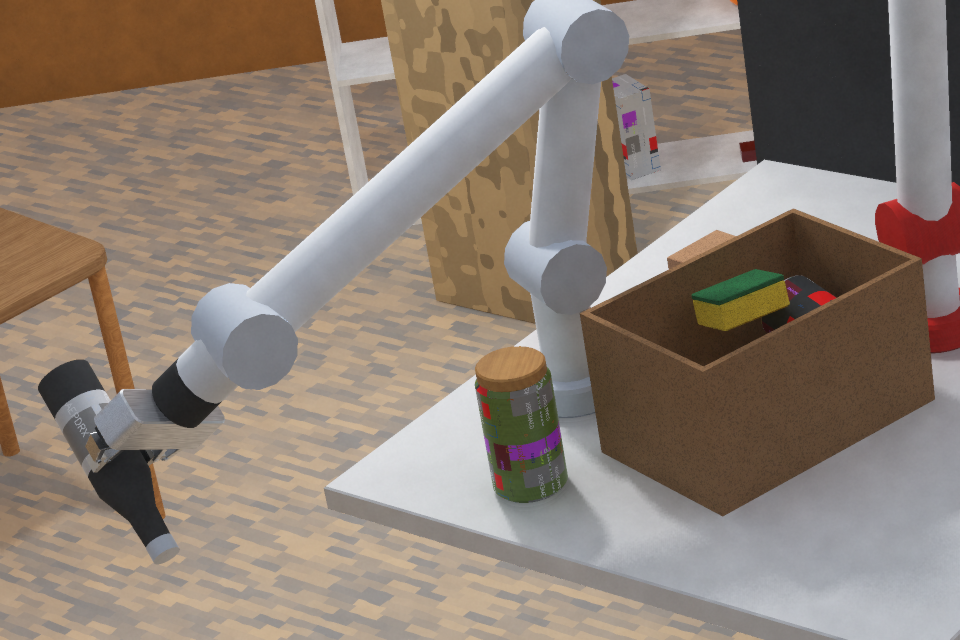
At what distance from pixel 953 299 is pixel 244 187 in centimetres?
246.9

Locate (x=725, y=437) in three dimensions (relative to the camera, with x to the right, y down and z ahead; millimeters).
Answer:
(247, 118, 2838)

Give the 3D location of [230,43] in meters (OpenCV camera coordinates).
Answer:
(-0.518, -0.574, 5.845)

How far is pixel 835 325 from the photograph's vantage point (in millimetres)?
2884

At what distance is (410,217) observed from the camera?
9.413 ft

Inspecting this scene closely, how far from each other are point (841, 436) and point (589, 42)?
48.8cm

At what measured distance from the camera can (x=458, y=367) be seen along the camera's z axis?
4583 millimetres

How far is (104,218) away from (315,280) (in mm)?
2573

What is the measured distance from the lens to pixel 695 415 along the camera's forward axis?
9.302 feet

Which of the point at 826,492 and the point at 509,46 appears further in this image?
the point at 509,46

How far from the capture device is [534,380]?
289.1 cm

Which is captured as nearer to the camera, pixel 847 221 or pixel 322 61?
pixel 847 221

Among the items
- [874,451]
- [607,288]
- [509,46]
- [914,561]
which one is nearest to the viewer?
[914,561]

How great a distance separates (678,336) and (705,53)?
2621 millimetres

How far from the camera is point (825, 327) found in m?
2.876

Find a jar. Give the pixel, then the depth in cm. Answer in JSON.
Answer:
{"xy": [520, 424], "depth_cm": 290.2}

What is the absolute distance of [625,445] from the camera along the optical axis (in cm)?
297.3

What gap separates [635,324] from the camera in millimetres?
2984
